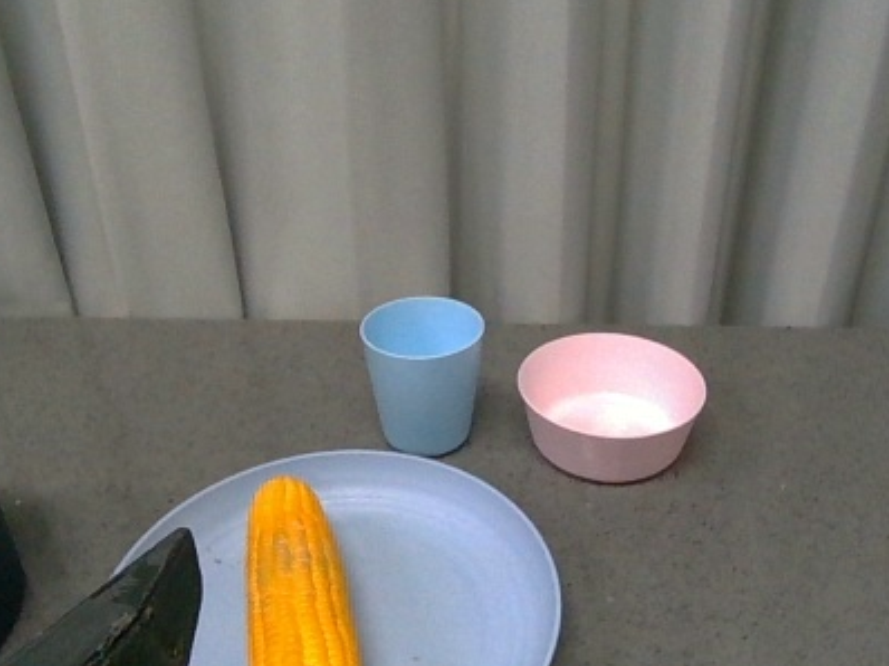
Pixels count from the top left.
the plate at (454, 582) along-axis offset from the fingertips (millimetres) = 272
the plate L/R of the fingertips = left
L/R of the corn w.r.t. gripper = left
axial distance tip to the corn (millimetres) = 180
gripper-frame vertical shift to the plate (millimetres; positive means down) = +272
